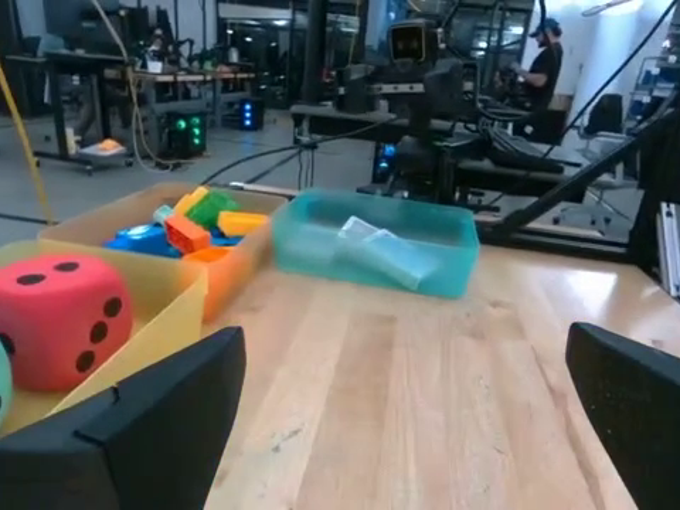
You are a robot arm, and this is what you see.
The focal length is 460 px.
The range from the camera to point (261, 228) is 52.5 cm.
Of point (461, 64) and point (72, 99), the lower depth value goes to point (461, 64).
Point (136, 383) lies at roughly 7.7 cm from the camera.
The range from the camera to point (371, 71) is 58.4 cm.
